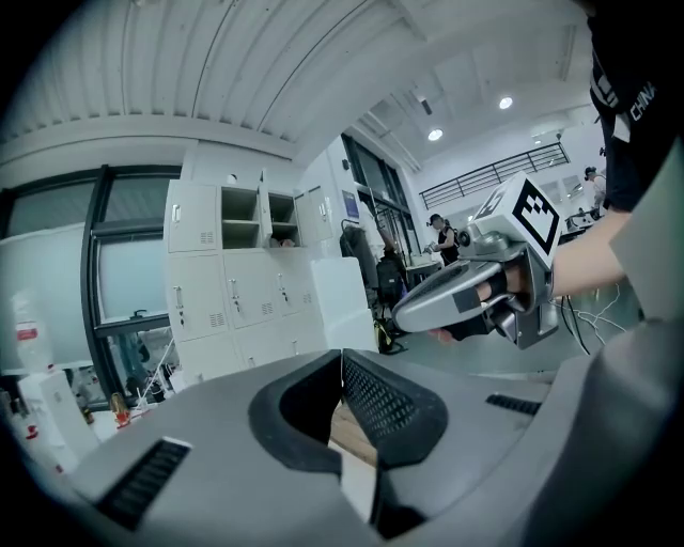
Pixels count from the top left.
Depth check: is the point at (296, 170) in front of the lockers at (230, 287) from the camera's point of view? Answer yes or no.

no

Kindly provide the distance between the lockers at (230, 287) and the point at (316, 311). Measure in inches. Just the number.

24.0

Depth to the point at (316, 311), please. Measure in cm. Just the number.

117.0

